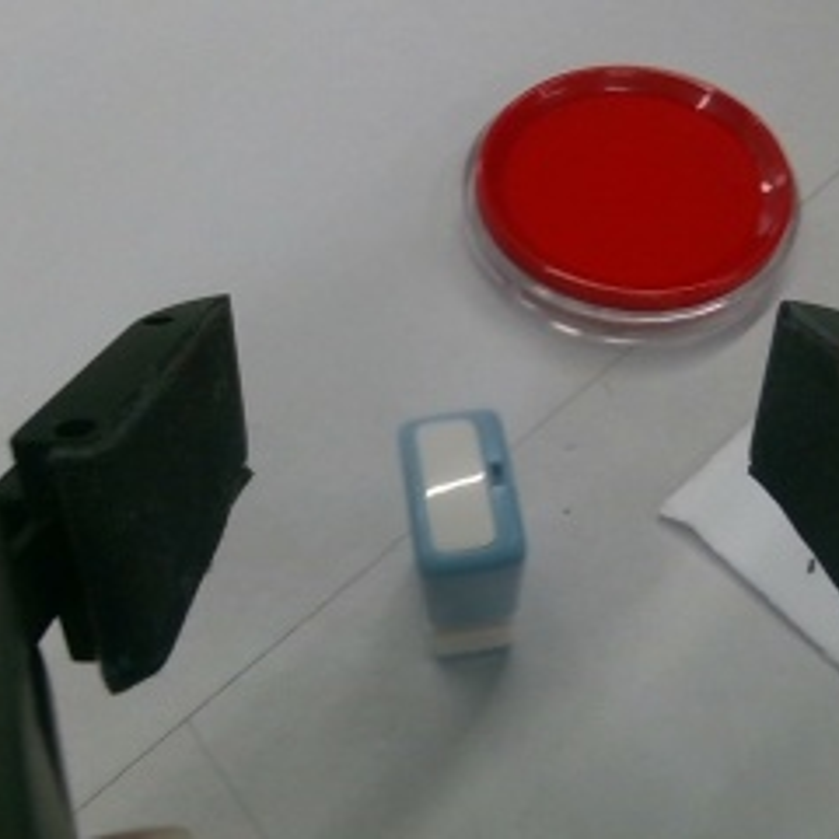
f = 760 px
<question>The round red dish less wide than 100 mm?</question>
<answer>Yes</answer>
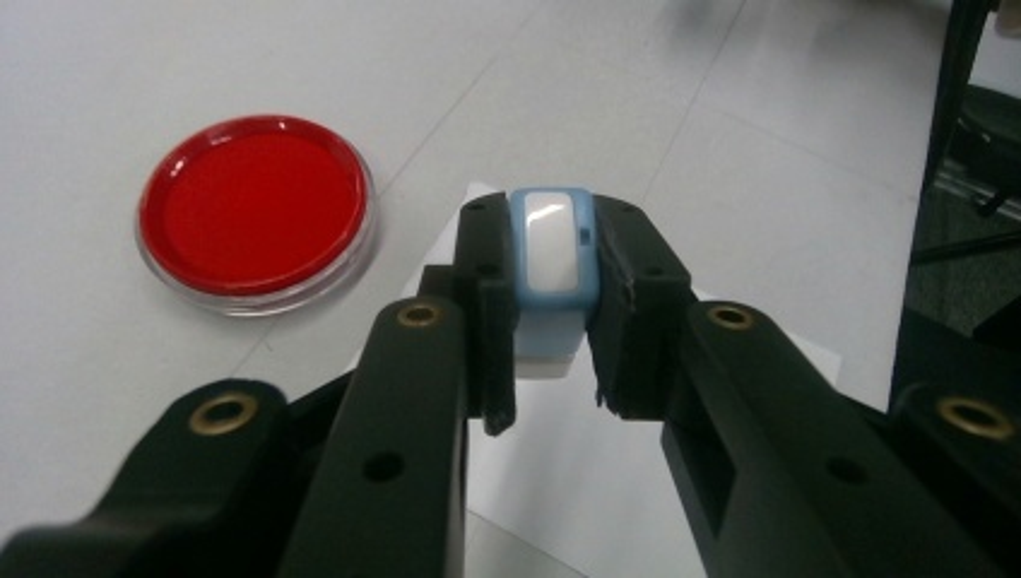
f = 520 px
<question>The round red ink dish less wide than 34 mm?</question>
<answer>No</answer>
